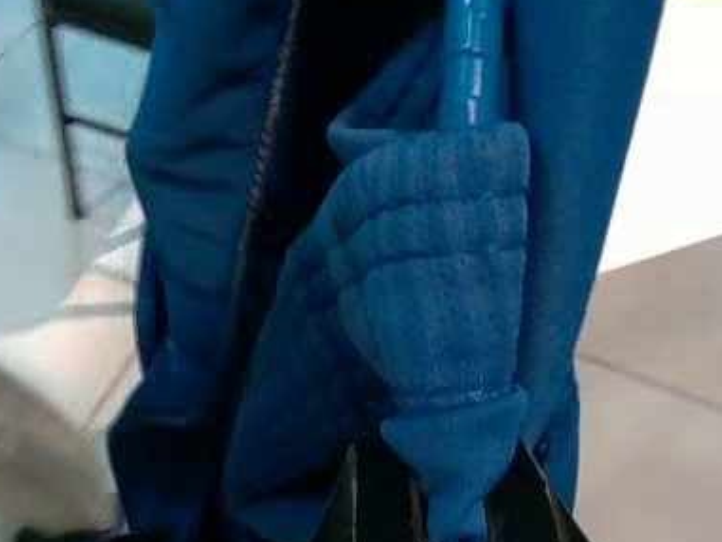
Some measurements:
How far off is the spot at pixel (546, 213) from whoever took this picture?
3.4 inches
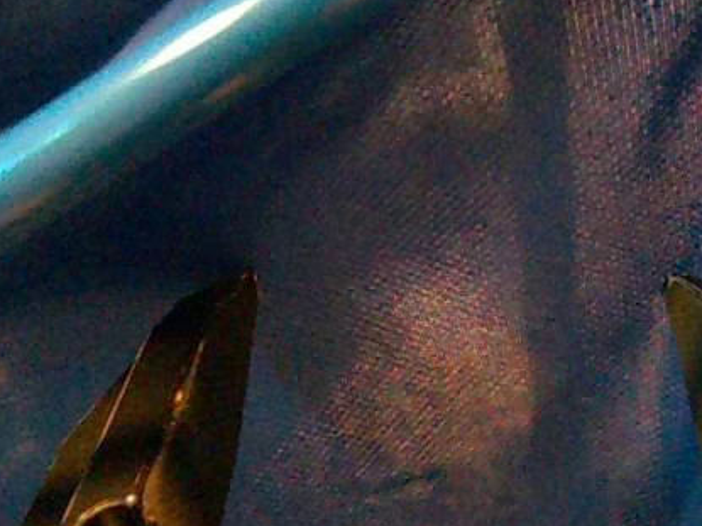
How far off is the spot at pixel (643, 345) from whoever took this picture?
4.6 inches
